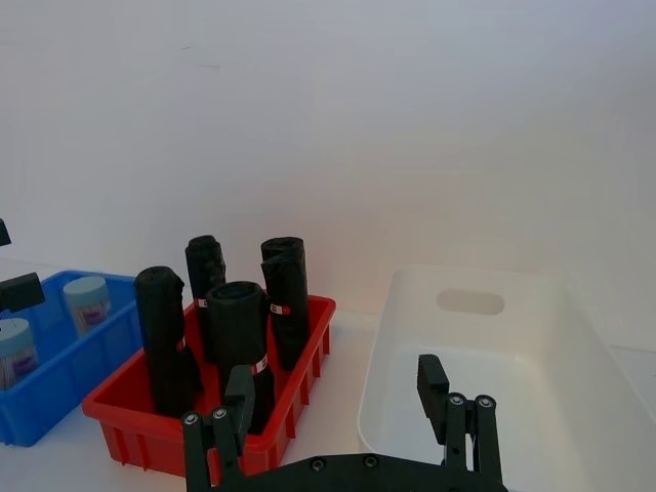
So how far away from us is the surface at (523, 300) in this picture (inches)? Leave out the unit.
18.8
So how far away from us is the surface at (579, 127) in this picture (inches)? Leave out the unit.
17.8
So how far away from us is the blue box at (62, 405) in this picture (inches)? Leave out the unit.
16.5
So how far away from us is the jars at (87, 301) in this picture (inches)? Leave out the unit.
20.3
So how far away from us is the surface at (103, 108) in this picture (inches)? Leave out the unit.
24.3
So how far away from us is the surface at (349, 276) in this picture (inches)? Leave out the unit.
23.9
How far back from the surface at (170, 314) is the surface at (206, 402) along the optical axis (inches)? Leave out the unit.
2.8
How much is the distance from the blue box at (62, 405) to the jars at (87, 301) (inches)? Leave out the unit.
5.5
